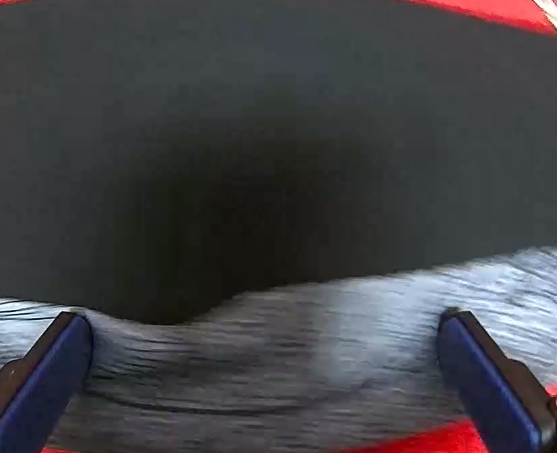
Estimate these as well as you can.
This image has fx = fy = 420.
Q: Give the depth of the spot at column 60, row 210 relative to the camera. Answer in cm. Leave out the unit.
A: 11.8
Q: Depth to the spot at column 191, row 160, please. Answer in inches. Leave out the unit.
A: 4.9
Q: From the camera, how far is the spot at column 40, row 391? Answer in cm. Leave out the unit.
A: 7.8
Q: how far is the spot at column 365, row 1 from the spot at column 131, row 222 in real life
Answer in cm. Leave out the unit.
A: 12.0
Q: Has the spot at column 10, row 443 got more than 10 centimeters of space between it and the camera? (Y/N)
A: N.
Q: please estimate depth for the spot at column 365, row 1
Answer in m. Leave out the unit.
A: 0.144
